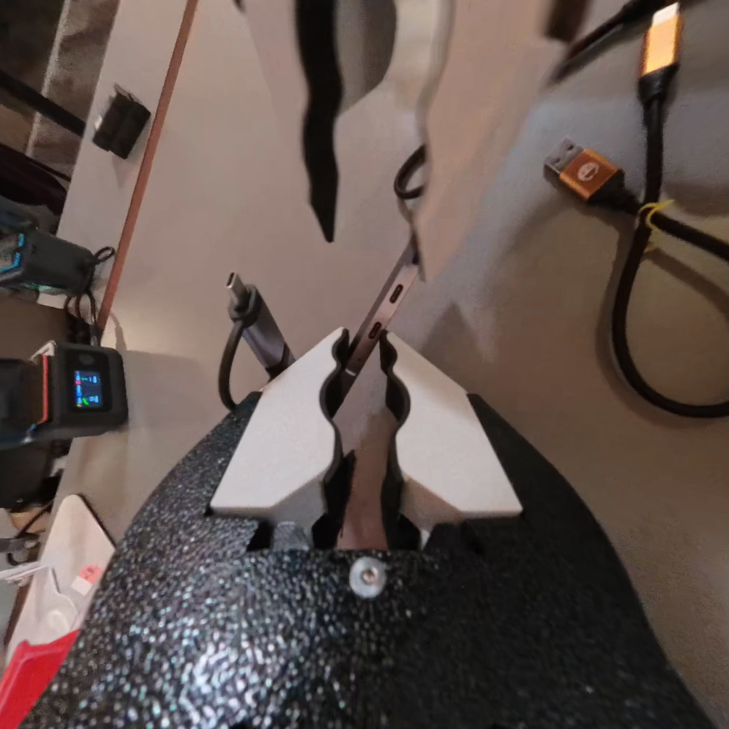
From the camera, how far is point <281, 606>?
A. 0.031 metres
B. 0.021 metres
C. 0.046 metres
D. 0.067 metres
C
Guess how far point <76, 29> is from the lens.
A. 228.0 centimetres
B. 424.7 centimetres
A
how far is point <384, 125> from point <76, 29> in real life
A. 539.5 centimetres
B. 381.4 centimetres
B
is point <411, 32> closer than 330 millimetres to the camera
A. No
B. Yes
B
